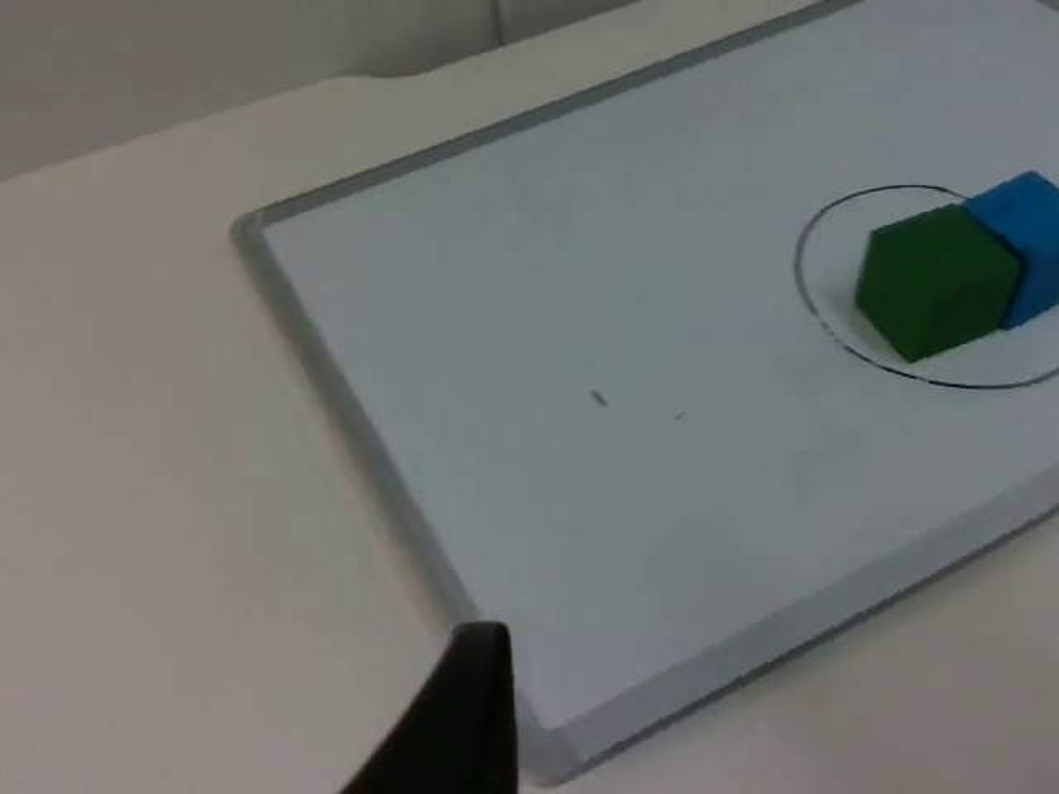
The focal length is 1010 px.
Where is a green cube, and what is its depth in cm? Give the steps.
Location: (935, 288)
Opposite edges: (914, 217), (960, 345)
Size in the image = sqrt((960 - 914)^2 + (345 - 217)^2) = 136 px
Real size: about 6.7 cm
Depth = focal length * real size / size in the image = 1010 * 6.7 / 136 = 49.8 cm
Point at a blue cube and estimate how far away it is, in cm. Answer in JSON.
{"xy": [1016, 210], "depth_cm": 50.0}
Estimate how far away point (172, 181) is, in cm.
65.8
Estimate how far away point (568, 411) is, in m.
0.505
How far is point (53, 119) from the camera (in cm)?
67.6
